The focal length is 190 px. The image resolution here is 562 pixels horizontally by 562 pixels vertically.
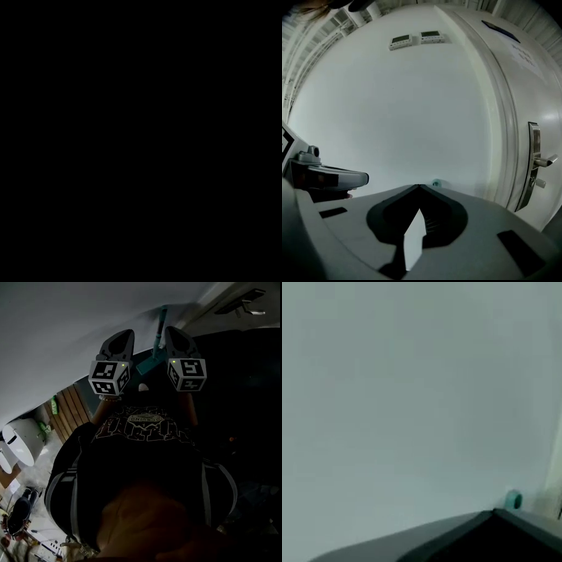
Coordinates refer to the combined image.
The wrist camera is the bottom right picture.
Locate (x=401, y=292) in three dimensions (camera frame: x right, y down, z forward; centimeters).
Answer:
(-1.9, -8.2, 11.1)

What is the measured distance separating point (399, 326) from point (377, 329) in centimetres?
1.5

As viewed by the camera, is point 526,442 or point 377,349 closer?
point 377,349

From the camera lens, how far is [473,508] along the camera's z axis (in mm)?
184

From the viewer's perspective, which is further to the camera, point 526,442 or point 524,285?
point 526,442

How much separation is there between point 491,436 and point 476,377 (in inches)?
2.52

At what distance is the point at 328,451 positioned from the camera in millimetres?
109

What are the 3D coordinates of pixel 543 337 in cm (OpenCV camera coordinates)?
(16.2, -12.3, 20.5)

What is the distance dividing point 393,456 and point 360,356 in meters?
0.07

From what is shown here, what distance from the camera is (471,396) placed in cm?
15.6

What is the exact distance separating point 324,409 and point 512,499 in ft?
0.76

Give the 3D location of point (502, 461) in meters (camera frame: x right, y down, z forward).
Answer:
(0.089, 0.047, 0.197)

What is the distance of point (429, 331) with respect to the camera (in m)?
0.13

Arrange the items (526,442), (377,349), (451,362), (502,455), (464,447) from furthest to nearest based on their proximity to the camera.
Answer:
(526,442) > (502,455) > (464,447) > (451,362) > (377,349)

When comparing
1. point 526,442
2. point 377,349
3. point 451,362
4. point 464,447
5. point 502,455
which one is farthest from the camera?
point 526,442

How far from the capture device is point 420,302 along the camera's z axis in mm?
118

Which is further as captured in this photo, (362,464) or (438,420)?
(438,420)

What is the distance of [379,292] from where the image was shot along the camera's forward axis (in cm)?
10.5

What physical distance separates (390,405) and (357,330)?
0.05 metres

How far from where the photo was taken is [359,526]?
0.404 ft

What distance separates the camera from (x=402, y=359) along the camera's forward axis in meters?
0.12

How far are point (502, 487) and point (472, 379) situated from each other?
0.462 feet

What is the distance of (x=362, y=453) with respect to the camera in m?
0.12
